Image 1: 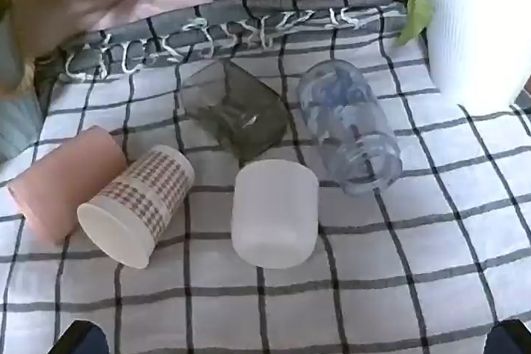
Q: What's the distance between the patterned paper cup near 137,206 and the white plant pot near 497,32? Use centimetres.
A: 34.2 cm
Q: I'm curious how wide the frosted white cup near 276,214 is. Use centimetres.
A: 6.5 cm
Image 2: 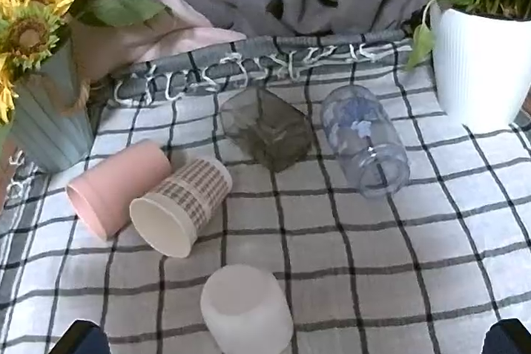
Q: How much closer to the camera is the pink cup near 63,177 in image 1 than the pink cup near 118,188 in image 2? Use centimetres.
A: 7.4 cm
